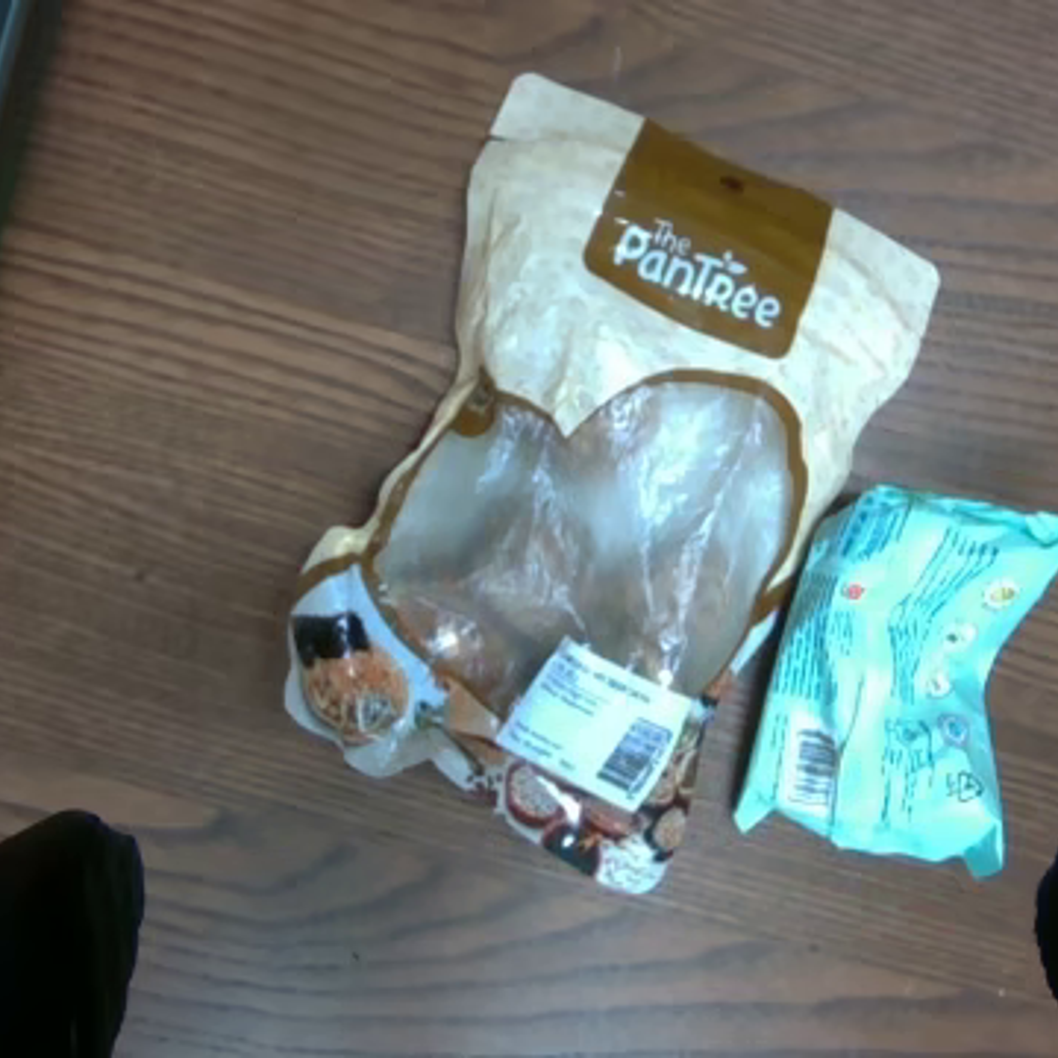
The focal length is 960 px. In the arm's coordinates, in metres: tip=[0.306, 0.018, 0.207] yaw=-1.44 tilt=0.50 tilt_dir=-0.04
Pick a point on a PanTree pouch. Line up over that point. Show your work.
PanTree pouch: pixel (530, 615)
Where the gripper would land: (517, 671)
Offset right in the image ≈ 0.003 m
Offset up in the image ≈ 0.017 m
Image right, in the arm's axes = (cos(yaw), sin(yaw)) = (cos(-1.44), sin(-1.44)) = (0.130, -0.991)
Image up, in the arm's axes = (-sin(yaw), cos(yaw)) = (0.991, 0.130)
Move = offset right × image right + offset up × image up = 0.003 × (0.130, -0.991) + 0.017 × (0.991, 0.130) = (0.017, -0.001) m
Target = tip + move = (0.306, 0.018) + (0.017, -0.001) = (0.323, 0.017) m
Length of the move = √(0.017² + (-0.001)²) = 0.017 m
Lined up before moving (within 0.02 m)? 0.017 < 0.02, so yes
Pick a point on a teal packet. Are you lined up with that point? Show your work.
Teal packet: pixel (927, 574)
Where the gripper would land: (517, 671)
Offset right in the image ≈ 0.122 m
Offset up in the image ≈ 0.030 m
Image right, in the arm's axes = (cos(yaw), sin(yaw)) = (cos(-1.44), sin(-1.44)) = (0.130, -0.991)
Image up, in the arm's axes = (-sin(yaw), cos(yaw)) = (0.991, 0.130)
Move = offset right × image right + offset up × image up = 0.122 × (0.130, -0.991) + 0.030 × (0.991, 0.130) = (0.046, -0.117) m
Target = tip + move = (0.306, 0.018) + (0.046, -0.117) = (0.352, -0.099) m
Length of the move = √(0.046² + (-0.117)²) = 0.126 m
Lined up (within 0.02 m)? 0.126 ≥ 0.02, so no
